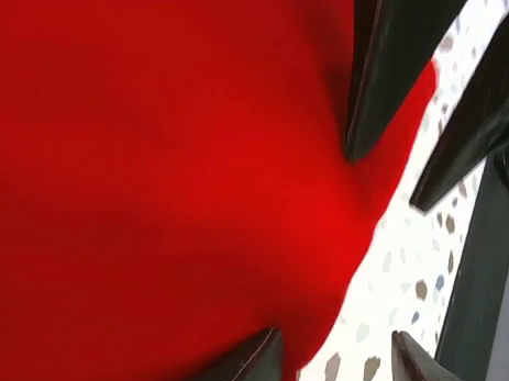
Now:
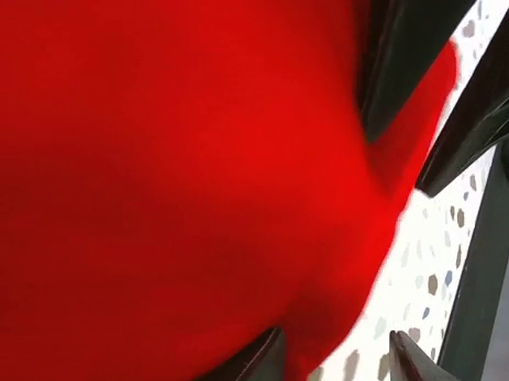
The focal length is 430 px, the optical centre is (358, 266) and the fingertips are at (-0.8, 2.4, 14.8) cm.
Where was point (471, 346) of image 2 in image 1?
[470, 349]
